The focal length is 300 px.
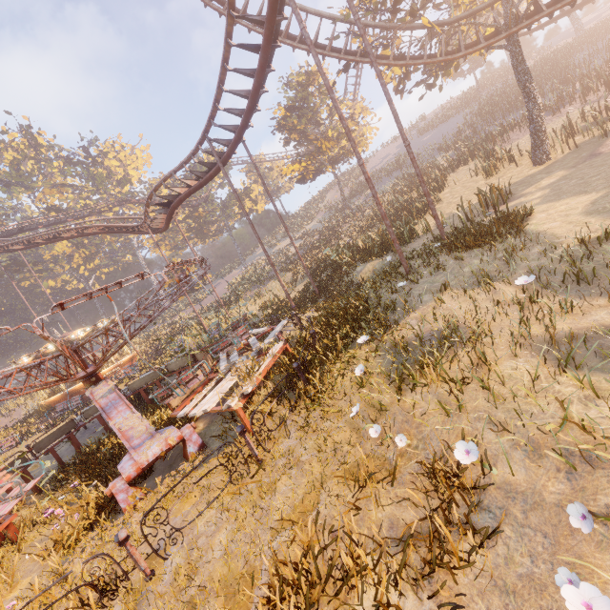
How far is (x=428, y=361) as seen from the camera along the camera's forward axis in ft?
15.4

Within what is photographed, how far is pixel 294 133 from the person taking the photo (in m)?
34.7

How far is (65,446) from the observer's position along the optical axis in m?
13.6

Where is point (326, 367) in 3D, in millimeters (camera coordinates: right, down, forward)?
(476, 1386, 6773)

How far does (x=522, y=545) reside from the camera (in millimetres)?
2719

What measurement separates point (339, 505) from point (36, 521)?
8.12m

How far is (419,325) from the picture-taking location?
630cm

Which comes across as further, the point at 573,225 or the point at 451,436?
the point at 573,225

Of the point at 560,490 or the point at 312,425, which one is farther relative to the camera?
the point at 312,425

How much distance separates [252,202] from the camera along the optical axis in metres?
51.2

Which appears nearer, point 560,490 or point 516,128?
point 560,490

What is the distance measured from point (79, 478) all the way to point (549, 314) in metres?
11.4

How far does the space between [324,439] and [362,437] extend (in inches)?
26.6

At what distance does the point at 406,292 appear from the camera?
27.3 ft

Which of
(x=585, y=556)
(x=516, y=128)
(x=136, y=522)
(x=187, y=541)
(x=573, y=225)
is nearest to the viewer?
(x=585, y=556)

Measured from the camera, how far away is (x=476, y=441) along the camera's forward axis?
12.0 feet

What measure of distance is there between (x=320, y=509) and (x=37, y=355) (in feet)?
94.8

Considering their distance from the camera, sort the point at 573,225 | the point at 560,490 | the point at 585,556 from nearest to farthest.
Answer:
the point at 585,556, the point at 560,490, the point at 573,225

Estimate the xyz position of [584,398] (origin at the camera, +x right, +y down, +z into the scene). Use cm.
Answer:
(295, 99, 322)

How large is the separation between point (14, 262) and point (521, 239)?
65.0 meters

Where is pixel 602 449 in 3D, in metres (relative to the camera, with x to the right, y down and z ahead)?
(2.63, 1.28, 2.70)

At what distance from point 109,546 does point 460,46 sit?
23520 mm

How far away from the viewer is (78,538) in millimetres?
5496
